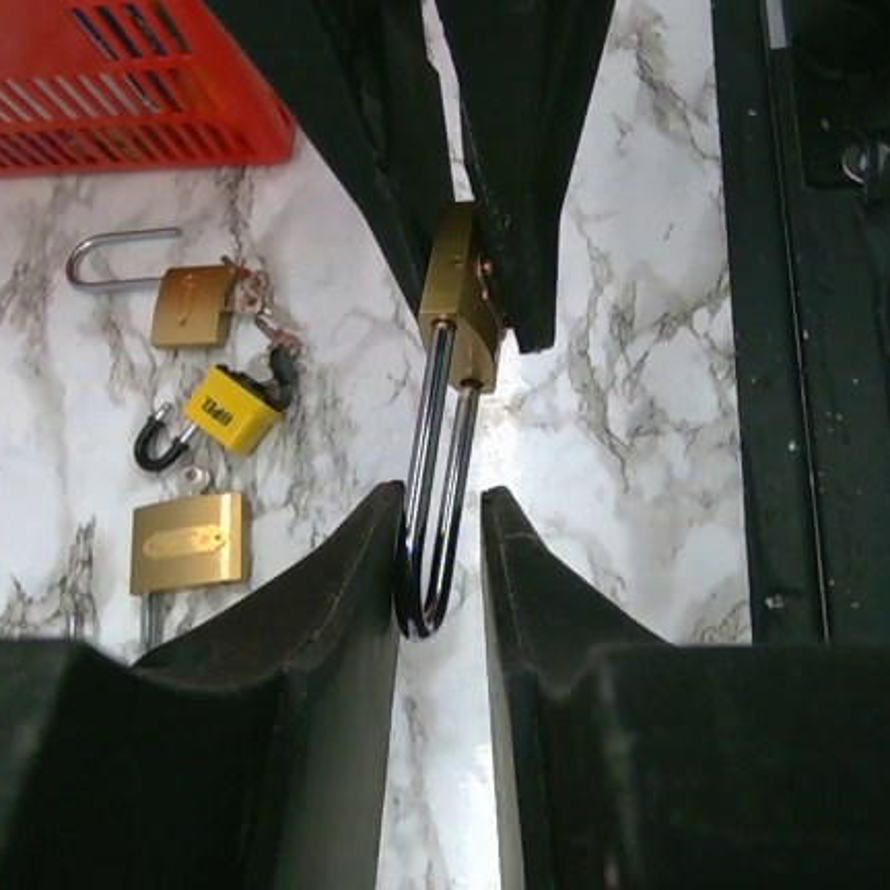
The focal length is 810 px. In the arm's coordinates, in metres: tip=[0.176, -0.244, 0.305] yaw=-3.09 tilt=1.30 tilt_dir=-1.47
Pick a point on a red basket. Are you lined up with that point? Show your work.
Red basket: pixel (3, 36)
Spot straight below the gripper: (442, 506)
Gap right in the picture ≈ -0.279 m
Gap up in the picture ≈ 0.318 m
Picture right, in the arm's axes = (cos(yaw), sin(yaw)) = (cos(-3.09), sin(-3.09)) = (-0.999, -0.052)
Picture up, in the arm's axes = (-sin(yaw), cos(yaw)) = (0.052, -0.999)
Move = gap right × picture right + gap up × picture up = -0.279 × (-0.999, -0.052) + 0.318 × (0.052, -0.999) = (0.295, -0.303) m
Target = tip + move = (0.176, -0.244) + (0.295, -0.303) = (0.471, -0.547) m
Length of the move = √(0.295² + (-0.303)²) = 0.423 m
Lined up (within 0.02 m)? 0.423 ≥ 0.02, so no
